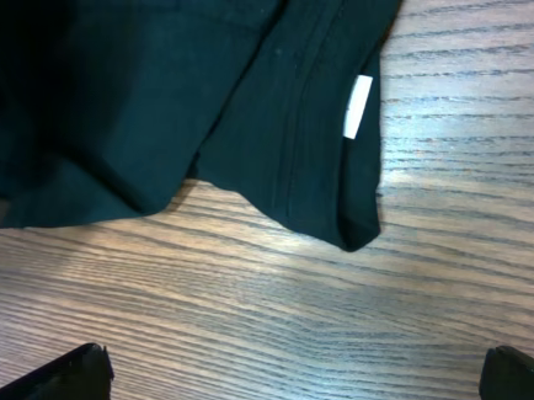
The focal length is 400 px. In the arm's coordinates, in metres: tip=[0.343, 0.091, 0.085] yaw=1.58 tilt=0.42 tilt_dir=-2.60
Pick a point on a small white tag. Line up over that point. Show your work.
Small white tag: at (357, 102)
Where the gripper would land: (340, 280)
Offset right in the picture ≈ 0.006 m
Offset up in the picture ≈ 0.081 m
Picture right, in the arm's axes = (cos(yaw), sin(yaw)) = (cos(1.58), sin(1.58)) = (-0.009, 1.000)
Picture up, in the arm's axes = (-sin(yaw), cos(yaw)) = (-1.000, -0.009)
Move = offset right × picture right + offset up × picture up = 0.006 × (-0.009, 1.000) + 0.081 × (-1.000, -0.009) = (-0.081, 0.005) m
Target = tip + move = (0.343, 0.091) + (-0.081, 0.005) = (0.262, 0.096) m
Length of the move = √((-0.081)² + 0.005²) = 0.081 m
Lined up before moving (within 0.02 m)? 0.081 ≥ 0.02, so no
